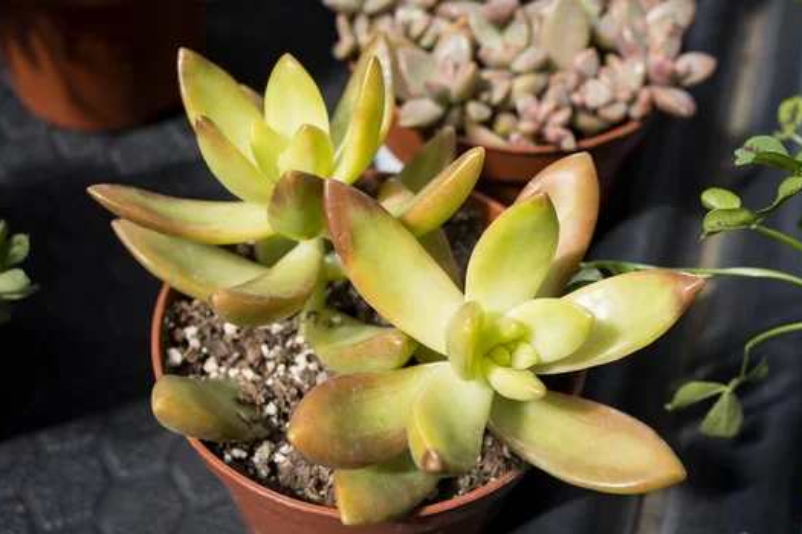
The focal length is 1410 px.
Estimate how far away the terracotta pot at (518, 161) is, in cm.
44.2
